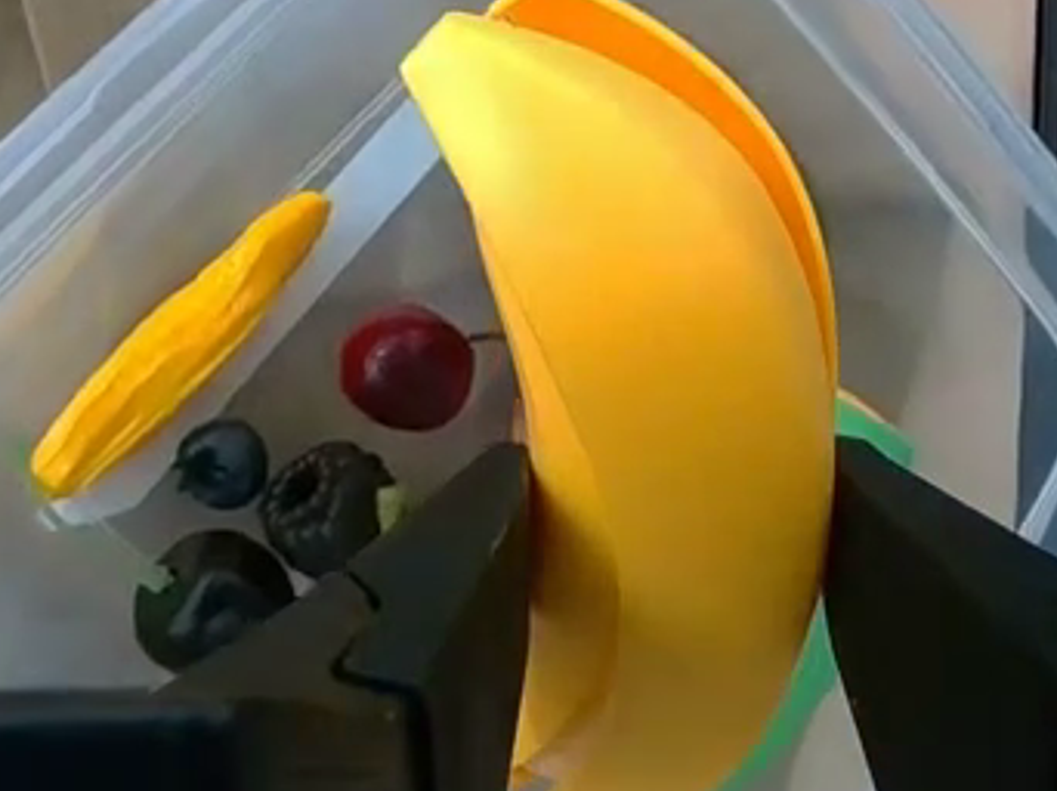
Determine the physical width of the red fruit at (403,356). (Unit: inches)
0.9 inches.
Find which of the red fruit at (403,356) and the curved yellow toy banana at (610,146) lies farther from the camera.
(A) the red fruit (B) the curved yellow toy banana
A
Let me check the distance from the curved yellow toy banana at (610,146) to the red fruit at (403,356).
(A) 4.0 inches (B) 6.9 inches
A
